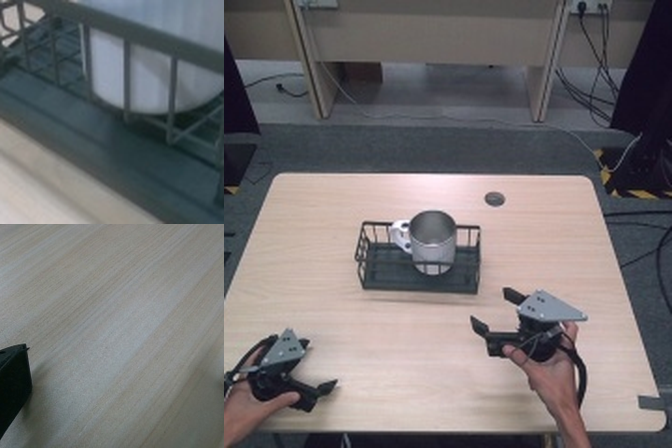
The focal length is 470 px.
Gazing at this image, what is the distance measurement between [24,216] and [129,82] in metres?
0.093

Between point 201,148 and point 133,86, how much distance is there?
5.4 centimetres

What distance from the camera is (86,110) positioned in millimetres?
292

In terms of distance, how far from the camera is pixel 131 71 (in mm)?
226

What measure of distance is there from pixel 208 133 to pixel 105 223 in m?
0.075

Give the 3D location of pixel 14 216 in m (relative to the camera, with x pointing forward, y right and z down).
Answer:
(0.248, -0.054, 0.057)

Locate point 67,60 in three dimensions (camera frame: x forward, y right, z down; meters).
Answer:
(0.335, -0.033, -0.036)

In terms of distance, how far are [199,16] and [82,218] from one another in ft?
0.391

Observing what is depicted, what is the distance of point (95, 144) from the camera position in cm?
27.3

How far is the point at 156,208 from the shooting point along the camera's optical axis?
0.241m

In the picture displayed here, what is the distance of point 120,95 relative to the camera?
0.778 feet

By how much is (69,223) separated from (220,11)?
0.129 m

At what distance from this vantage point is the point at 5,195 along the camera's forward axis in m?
0.262

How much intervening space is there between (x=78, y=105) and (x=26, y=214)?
0.081 metres

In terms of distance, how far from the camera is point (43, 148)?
0.975ft

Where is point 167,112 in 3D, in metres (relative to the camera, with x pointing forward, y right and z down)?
(0.237, 0.028, 0.000)

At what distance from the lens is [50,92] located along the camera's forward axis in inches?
12.26

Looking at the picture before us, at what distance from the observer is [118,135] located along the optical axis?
0.273 m
